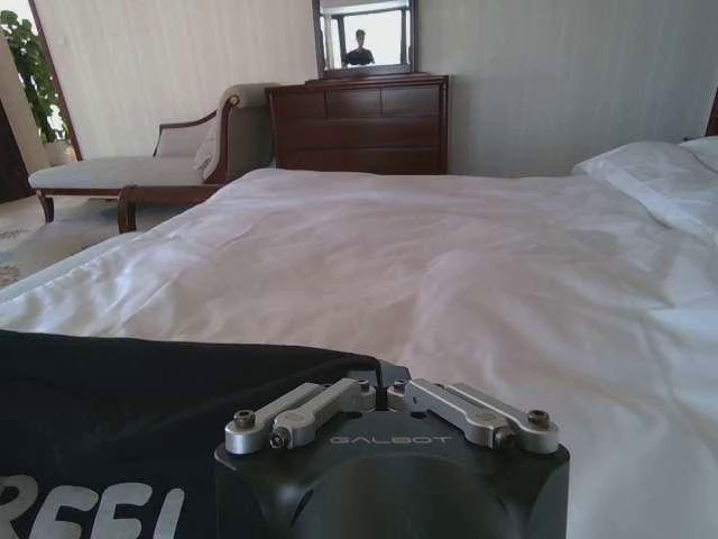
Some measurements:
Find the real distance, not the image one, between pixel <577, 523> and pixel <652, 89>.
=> 123.6 inches
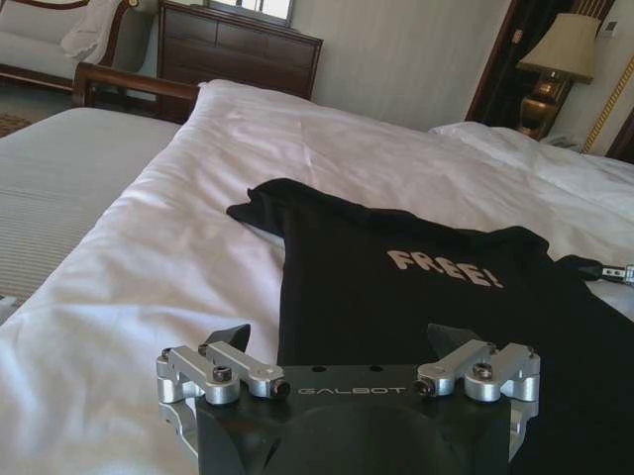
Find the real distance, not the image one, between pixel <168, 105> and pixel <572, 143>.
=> 105.8 inches
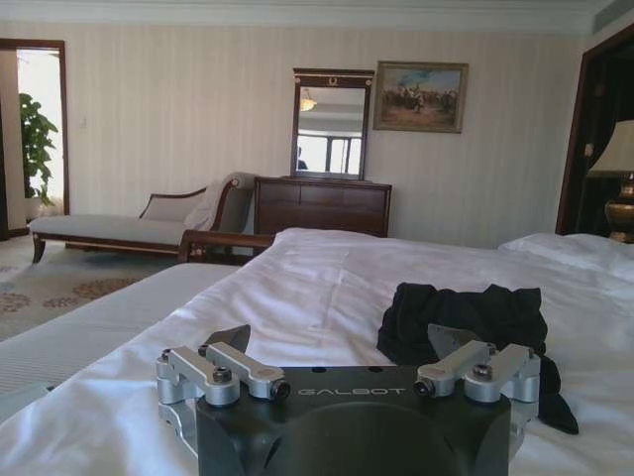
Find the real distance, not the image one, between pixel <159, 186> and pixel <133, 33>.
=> 57.5 inches
